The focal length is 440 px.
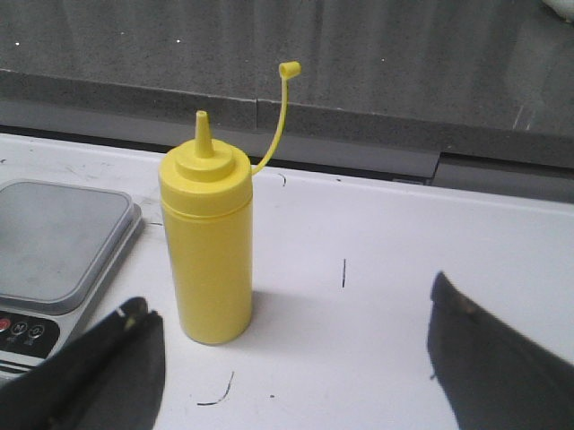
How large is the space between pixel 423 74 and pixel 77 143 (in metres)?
0.471

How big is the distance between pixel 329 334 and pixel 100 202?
10.19 inches

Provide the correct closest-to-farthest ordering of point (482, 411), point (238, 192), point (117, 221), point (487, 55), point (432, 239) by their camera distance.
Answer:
point (482, 411)
point (238, 192)
point (117, 221)
point (432, 239)
point (487, 55)

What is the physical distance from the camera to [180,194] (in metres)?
0.270

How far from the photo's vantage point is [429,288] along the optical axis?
433mm

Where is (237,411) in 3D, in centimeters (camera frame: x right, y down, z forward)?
(-3.5, 15.4, 33.0)

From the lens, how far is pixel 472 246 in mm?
480

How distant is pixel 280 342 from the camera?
376 mm

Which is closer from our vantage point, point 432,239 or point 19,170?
point 432,239

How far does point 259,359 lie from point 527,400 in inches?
12.27

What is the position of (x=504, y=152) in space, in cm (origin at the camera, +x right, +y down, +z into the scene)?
(24.8, -5.9, 50.2)

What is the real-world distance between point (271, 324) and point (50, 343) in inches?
6.86

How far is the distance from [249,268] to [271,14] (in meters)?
0.558

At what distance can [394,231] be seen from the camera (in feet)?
1.614

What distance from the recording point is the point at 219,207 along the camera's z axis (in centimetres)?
27.7

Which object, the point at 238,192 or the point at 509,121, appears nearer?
the point at 238,192

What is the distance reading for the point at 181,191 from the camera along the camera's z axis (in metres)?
0.269

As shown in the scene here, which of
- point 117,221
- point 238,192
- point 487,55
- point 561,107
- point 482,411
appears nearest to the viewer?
point 482,411

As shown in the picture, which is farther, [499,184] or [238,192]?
[499,184]

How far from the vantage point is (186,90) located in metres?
0.522

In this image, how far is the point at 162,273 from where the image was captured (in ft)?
1.397

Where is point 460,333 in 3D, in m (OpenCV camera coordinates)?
(0.036, 0.026, 0.090)

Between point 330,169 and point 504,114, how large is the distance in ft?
0.697
